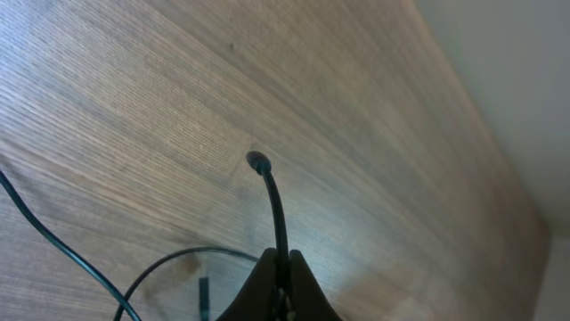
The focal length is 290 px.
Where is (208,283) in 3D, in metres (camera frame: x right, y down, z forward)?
(-0.067, 0.106, 0.250)

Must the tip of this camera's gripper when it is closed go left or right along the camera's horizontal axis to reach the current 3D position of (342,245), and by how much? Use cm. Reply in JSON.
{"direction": "right", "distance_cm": 6.7}

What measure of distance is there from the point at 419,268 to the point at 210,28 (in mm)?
425

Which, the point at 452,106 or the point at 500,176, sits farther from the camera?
the point at 500,176

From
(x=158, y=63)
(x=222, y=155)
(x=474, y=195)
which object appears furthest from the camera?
(x=474, y=195)

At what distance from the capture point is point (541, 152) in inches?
21.09

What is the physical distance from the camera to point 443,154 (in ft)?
1.466

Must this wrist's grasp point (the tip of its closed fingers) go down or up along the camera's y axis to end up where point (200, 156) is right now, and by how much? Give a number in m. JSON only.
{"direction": "up", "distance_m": 0.038}

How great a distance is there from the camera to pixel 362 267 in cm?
36.1

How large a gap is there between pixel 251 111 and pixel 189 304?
0.568 feet

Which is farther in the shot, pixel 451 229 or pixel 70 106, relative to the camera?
pixel 451 229

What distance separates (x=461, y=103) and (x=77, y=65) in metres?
0.507

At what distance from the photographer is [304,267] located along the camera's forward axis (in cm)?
7.7

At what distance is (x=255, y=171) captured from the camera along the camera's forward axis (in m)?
0.267

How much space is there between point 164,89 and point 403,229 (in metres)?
0.349

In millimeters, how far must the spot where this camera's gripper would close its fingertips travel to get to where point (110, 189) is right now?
165

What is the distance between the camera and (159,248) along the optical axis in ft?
0.738

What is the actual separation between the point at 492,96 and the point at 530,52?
10.6cm

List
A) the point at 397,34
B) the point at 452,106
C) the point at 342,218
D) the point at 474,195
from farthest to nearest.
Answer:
the point at 474,195
the point at 452,106
the point at 397,34
the point at 342,218

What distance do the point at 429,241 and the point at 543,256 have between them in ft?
1.880

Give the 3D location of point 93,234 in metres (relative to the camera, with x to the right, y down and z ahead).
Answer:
(-0.134, 0.051, 0.200)

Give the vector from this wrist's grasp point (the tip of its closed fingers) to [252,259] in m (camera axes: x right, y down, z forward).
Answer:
(-0.030, 0.058, 0.176)

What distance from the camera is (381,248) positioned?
0.379m

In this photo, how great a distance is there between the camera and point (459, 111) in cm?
46.2

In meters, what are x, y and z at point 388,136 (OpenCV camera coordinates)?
(0.132, -0.031, 0.370)

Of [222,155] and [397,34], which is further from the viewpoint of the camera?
[397,34]

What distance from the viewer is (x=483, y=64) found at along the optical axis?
428mm
